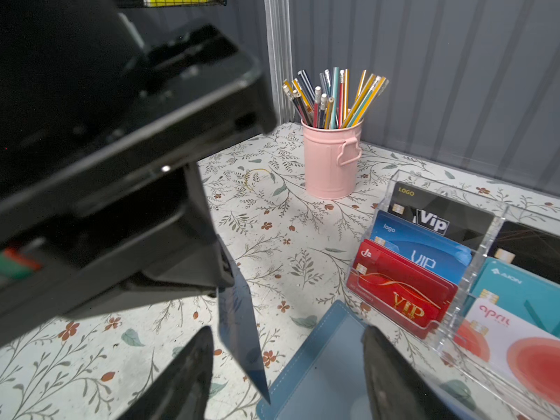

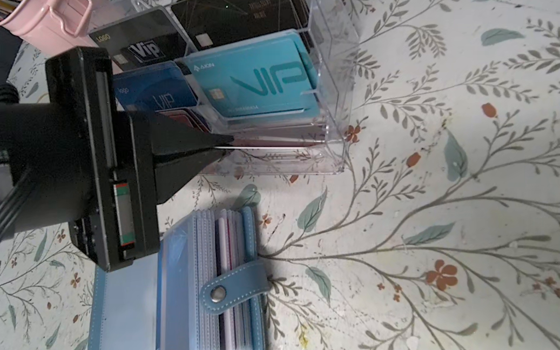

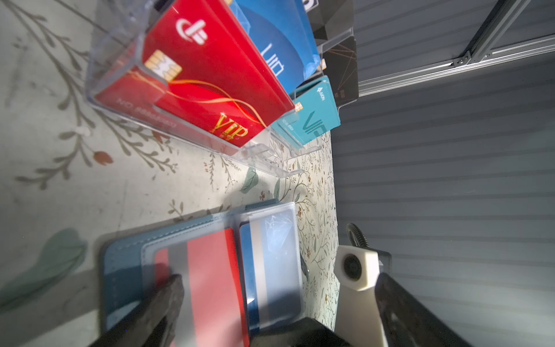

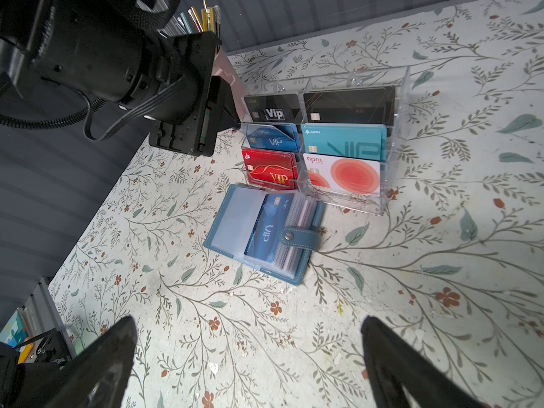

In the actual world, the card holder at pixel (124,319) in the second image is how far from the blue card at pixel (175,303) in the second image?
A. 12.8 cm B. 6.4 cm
B
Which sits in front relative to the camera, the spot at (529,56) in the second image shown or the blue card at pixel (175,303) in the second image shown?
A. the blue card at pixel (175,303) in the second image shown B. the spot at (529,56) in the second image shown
B
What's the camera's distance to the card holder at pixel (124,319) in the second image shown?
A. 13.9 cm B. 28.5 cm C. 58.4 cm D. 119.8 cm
B
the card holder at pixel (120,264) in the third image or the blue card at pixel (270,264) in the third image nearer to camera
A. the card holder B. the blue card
A
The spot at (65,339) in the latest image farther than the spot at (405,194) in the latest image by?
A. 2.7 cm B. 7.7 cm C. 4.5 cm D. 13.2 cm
D
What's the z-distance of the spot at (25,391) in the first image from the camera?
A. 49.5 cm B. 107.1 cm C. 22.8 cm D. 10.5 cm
C
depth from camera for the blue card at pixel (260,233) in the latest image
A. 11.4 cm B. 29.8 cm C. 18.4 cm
B
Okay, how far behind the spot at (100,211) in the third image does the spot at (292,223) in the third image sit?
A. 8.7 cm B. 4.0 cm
A
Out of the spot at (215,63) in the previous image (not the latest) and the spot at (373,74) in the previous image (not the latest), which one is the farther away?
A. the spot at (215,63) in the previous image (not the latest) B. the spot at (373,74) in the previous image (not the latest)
B
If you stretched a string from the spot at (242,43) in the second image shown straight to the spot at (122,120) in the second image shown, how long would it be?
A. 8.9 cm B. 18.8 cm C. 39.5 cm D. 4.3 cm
A
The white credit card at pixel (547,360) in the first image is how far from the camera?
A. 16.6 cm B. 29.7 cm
A
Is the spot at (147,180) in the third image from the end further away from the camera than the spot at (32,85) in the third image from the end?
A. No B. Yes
A
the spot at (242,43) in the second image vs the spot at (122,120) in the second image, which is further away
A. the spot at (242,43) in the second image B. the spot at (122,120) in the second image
A
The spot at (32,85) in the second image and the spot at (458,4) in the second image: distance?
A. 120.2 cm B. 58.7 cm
B
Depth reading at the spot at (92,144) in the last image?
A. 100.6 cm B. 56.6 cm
B
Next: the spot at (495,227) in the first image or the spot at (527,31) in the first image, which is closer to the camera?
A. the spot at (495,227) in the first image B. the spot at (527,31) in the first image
A
